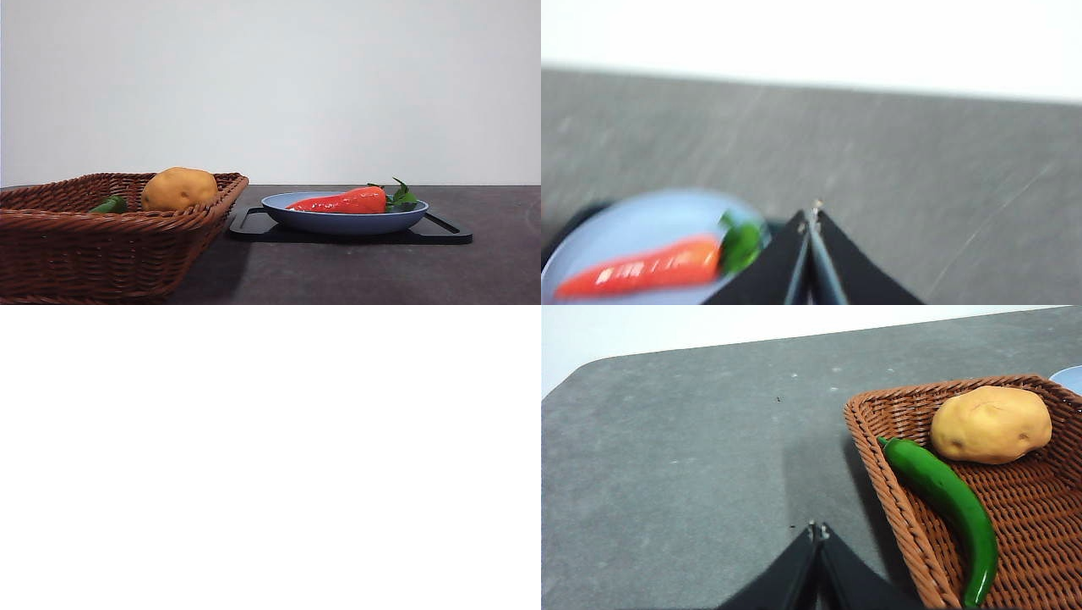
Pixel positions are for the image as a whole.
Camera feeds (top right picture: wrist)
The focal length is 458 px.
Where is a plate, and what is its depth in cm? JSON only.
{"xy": [629, 232], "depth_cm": 46.7}
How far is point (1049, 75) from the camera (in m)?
0.75
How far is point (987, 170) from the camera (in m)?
0.59
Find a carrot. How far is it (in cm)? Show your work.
Location: (644, 266)
Endpoints: (570, 277), (720, 257)
Size in the image = √((720 − 570)² + (277 − 257)²) = 151 px
Real size ≈ 12.8 cm
Depth = focal length × real size / size in the image = 458 × 12.8 / 151 = 38.8 cm
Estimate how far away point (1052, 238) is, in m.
0.49
